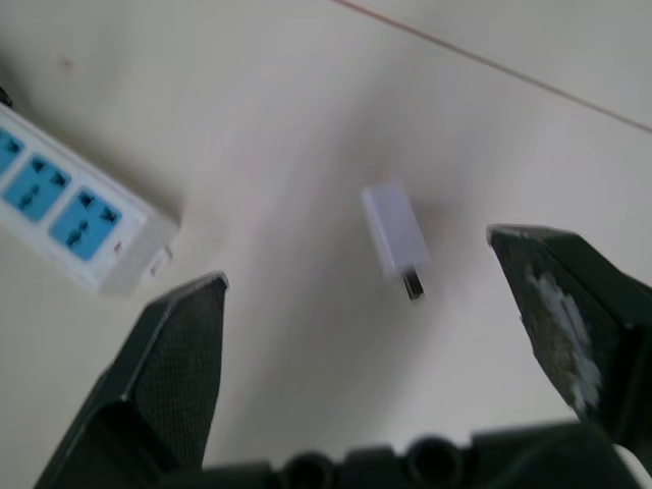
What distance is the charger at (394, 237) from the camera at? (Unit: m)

0.223 m

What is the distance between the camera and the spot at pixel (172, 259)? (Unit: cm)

22.8 cm

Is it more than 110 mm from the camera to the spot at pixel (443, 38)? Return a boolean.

true

